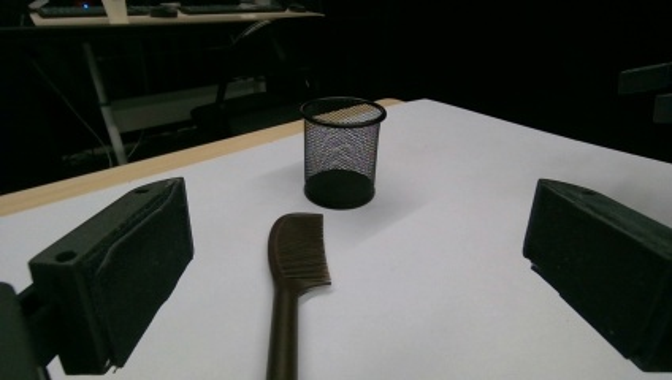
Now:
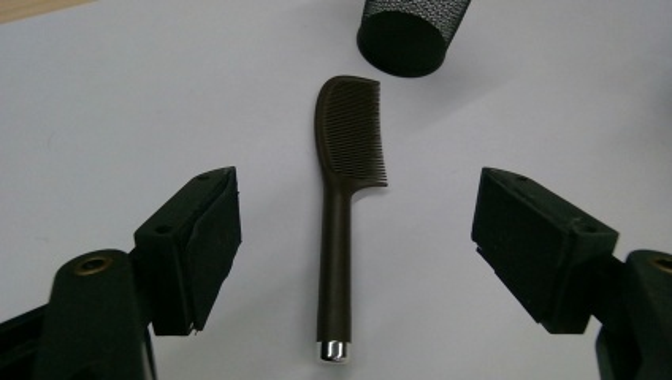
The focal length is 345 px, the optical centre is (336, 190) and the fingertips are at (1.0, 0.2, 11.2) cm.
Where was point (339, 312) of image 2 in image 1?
out of view
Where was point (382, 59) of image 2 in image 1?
[324, 200]
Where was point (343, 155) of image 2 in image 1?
[291, 265]
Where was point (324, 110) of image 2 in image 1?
[276, 235]
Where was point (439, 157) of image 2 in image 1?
[379, 259]
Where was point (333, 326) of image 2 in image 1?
out of view
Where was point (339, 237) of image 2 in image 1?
[285, 325]
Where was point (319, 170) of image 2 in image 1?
[271, 280]
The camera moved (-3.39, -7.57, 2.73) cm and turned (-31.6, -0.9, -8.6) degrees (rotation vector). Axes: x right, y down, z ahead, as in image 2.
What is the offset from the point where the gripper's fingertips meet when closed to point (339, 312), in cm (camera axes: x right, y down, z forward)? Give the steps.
Match in image 1: out of view, so can't triangulate
Estimated depth ≈ 18.6 cm
Right of the camera = (x - centre x) * depth / focal length = (339 - 336) * 18.6 / 345 = 0.2 cm
Down from the camera = (y - centre y) * depth / focal length = (312 - 190) * 18.6 / 345 = 6.6 cm
From the fingertips = (right, down, depth) - fingertips = (0.2, 6.6, 18.6) - (1.0, 0.2, 11.2) = (-0.8, 6.4, 7.4) cm
Between the fingers? no
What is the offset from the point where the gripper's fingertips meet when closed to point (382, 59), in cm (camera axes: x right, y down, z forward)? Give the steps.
Match in image 1: (324, 200)
Lens distortion: small
With the camera's turn undone = (324, 200) rotated by (31.6, 0.9, 8.6) degrees = (343, -10)
Shift in y = -10 - 59 = -69 px
Pixels from centre = -10 - 190 = -200 px
Depth = (focal length * move down - pixels from centre * move ahead) / shift = (345 * (-7.57) - (-200) * 2.73) / (-69) = (-2611.65 - (-546)) / (-69) = -2065.65 / (-69) = 29.9 cm
Right of the camera = (x - centre x) * depth / focal length = (382 - 336) * 29.9 / 345 = 4.0 cm
Down from the camera = (y - centre y) * depth / focal length = (59 - 190) * 29.9 / 345 = -11.4 cm
From the fingertips = (right, down, depth) - fingertips = (4.0, -11.4, 29.9) - (1.0, 0.2, 11.2) = (3.0, -11.6, 18.7) cm
Between the fingers? no
